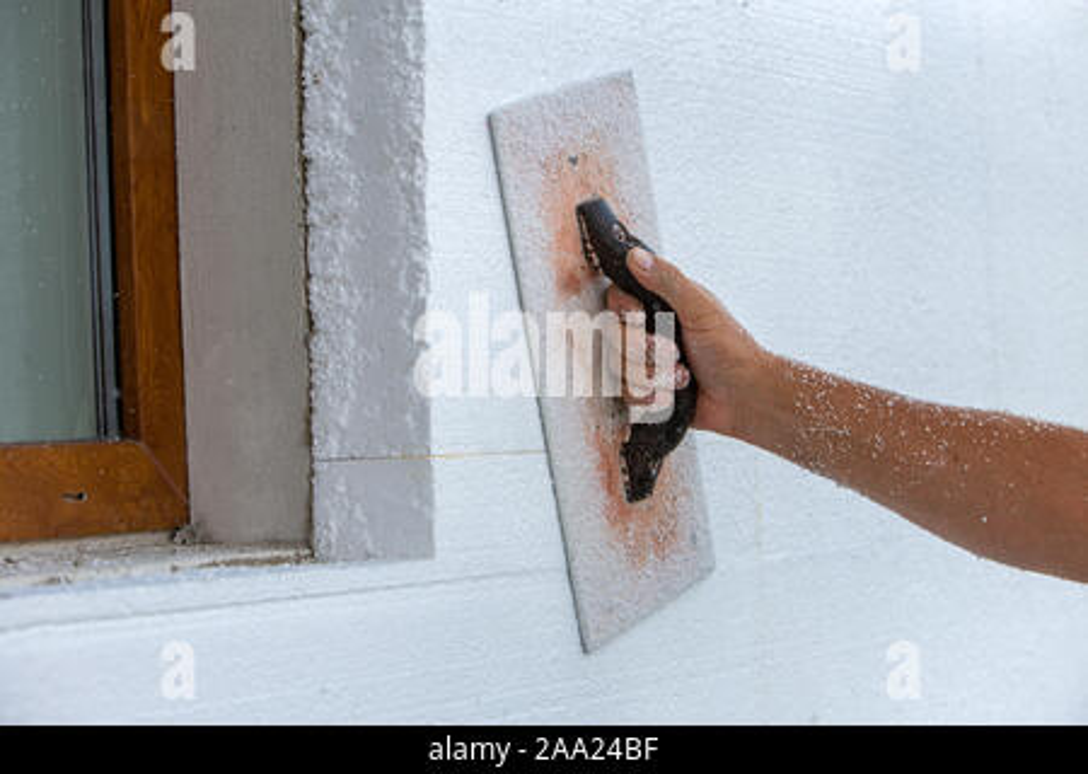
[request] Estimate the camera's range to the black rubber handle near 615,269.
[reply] 39.6 in
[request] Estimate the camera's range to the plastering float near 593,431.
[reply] 40.3 in
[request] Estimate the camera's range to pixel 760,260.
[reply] 45.0 in
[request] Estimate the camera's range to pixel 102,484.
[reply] 39.4 in
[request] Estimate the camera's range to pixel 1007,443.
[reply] 37.4 in
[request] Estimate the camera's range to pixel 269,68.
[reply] 38.5 in
